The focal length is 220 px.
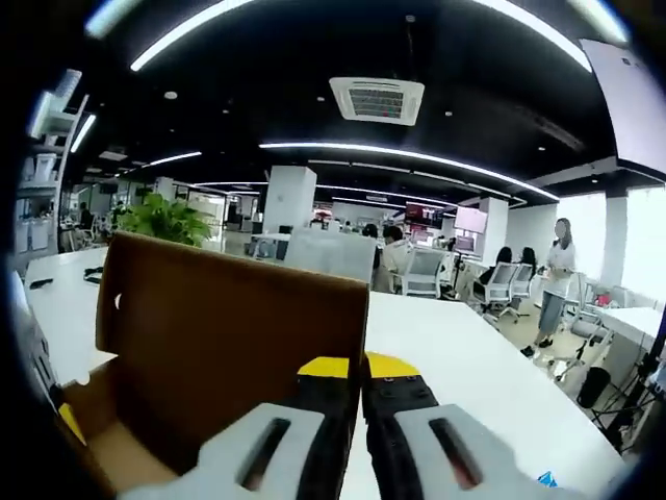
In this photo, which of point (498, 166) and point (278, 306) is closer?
point (278, 306)

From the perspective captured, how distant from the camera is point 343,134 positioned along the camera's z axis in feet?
11.062

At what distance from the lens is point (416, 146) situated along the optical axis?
3435 mm

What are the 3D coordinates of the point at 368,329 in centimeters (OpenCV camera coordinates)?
(5.0, 21.5, 59.8)

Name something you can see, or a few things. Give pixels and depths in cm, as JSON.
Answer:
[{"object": "plant", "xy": [167, 221], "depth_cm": 48.6}, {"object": "lid", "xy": [229, 344], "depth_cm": 12.3}]

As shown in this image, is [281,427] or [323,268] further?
[323,268]

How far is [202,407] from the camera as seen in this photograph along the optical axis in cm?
12.5

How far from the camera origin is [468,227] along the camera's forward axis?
3.145m

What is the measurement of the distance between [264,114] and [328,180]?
2.603 metres

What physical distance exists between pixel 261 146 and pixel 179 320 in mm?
4733

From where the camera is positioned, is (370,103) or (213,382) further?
(370,103)

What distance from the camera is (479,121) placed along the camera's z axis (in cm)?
217.6

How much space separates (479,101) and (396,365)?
2.897m

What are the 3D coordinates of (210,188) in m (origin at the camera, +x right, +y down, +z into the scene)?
(-3.762, -1.769, 4.795)

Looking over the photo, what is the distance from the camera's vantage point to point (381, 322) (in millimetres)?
656

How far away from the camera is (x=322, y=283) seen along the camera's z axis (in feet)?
0.380

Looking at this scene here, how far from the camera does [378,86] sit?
5.728 ft

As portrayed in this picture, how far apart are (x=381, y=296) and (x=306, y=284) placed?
33.43 inches
